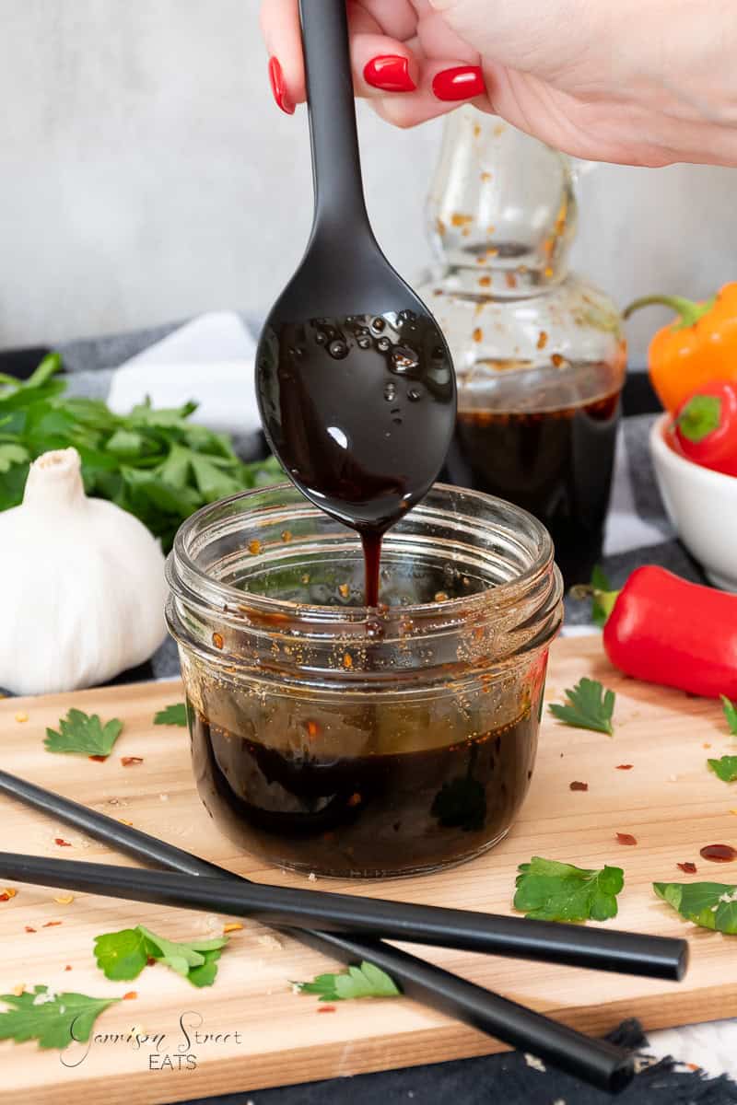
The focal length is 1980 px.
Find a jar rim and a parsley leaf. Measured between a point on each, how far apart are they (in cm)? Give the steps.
Jar rim: at (349, 614), depth ≈ 41.7 cm
Parsley leaf: at (160, 949), depth ≈ 41.1 cm
Offset in the image plane ≈ 8.0 cm
Depth offset = 41.7 − 41.1 = 0.6 cm
Total distance = √(offset in the image plane² + depth offset²) = √(8.0² + 0.6²) = 8.0 cm
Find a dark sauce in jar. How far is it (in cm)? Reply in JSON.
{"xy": [363, 796], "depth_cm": 42.1}
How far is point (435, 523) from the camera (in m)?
0.48
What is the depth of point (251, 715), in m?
0.43
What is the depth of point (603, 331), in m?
0.60
